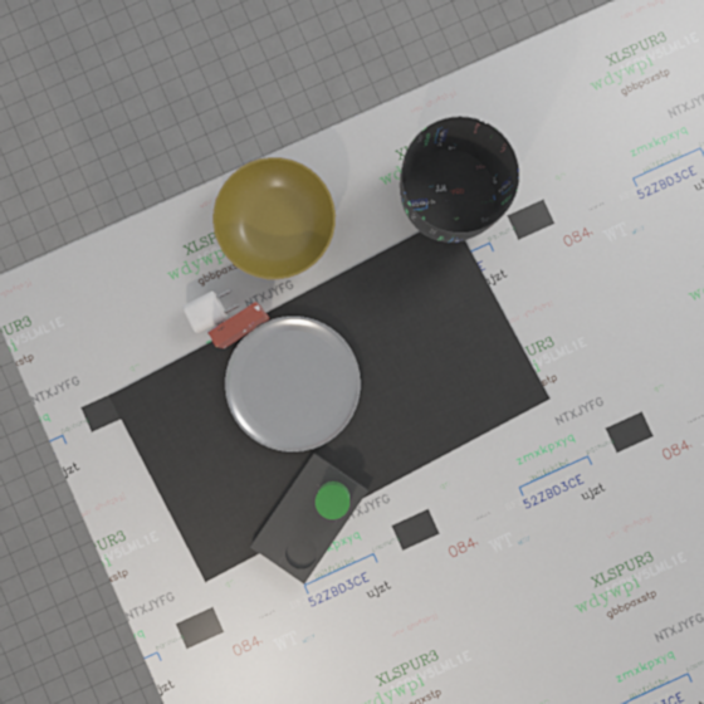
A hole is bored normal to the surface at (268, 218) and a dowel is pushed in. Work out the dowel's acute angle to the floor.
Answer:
~90°.
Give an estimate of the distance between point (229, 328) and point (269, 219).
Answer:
~14 centimeters.
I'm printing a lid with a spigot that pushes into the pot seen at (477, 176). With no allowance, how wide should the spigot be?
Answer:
~12 centimeters.
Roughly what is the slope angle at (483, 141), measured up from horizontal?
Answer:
~85°.
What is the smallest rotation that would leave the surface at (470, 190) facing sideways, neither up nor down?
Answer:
~90°.
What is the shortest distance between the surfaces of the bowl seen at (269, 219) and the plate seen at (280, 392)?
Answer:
~5 centimeters.
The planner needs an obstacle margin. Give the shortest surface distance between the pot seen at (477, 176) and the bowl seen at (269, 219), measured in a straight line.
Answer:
~7 centimeters.
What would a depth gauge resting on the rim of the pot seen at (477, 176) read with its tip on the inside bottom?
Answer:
~8 centimeters.
